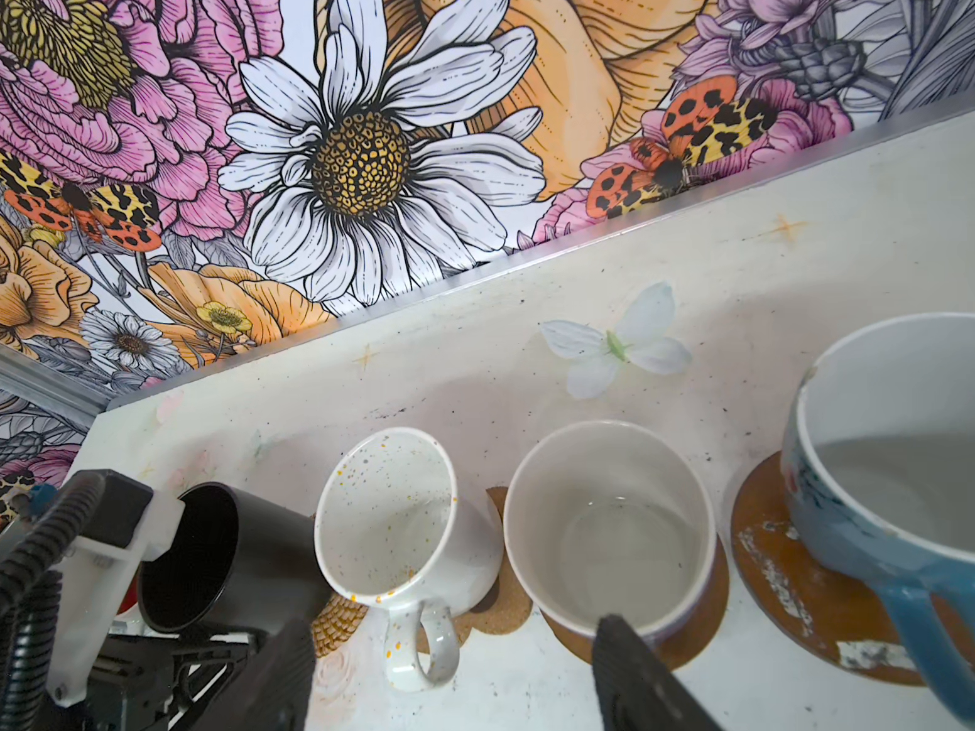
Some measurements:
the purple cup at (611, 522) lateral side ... right
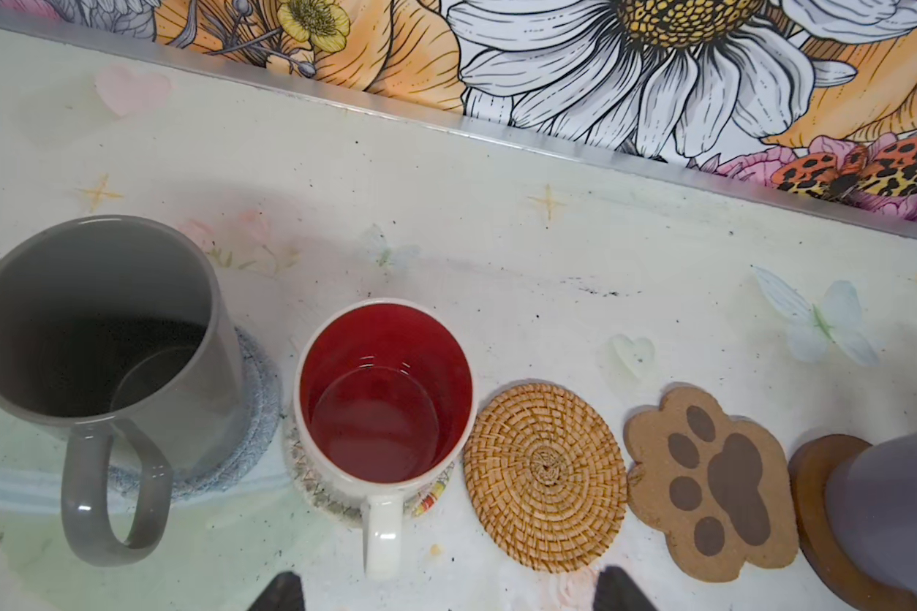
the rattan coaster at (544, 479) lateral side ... right
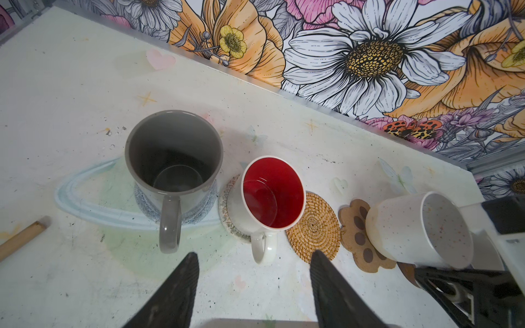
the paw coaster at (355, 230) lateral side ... right
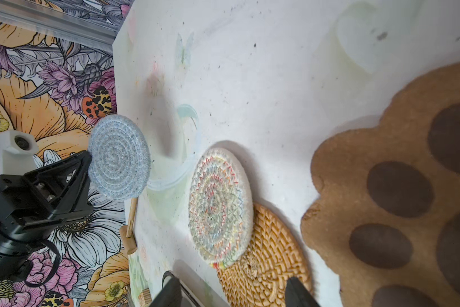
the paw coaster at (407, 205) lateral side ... right
